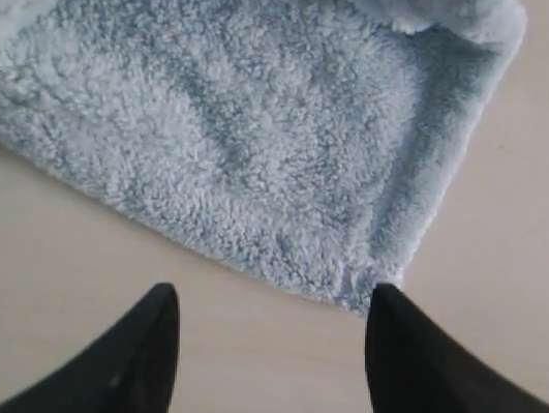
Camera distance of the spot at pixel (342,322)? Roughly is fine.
0.19 meters
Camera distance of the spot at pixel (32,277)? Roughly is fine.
0.17 meters
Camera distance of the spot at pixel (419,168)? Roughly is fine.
0.18 meters
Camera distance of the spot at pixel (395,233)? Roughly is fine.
0.19 meters
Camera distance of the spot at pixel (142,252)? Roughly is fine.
0.17 meters
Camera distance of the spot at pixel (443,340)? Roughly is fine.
0.09 meters
